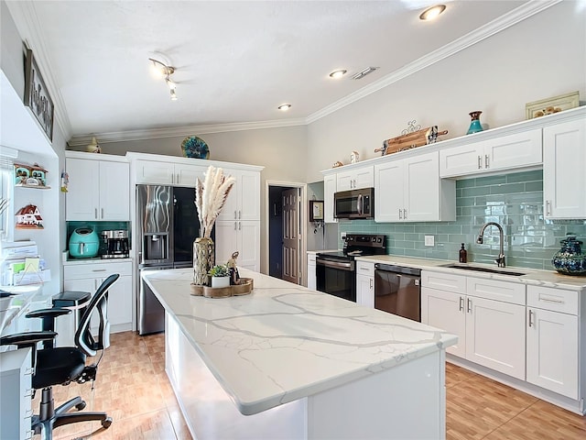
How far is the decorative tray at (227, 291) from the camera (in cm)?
179.9
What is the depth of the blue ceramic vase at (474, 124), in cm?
296.5
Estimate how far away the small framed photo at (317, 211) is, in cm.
559.0
